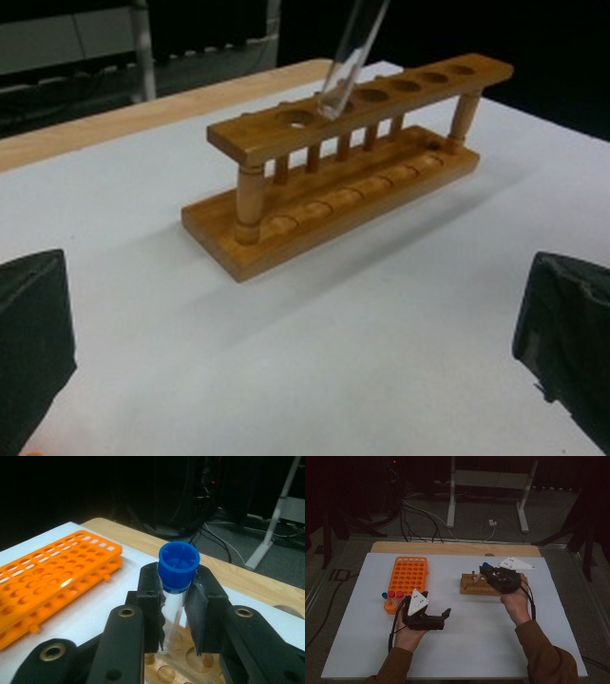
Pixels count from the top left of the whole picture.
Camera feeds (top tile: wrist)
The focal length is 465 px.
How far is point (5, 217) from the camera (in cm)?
31.2
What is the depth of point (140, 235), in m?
0.303
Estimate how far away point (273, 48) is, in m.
2.558
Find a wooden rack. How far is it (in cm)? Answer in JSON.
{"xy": [346, 165], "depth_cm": 35.1}
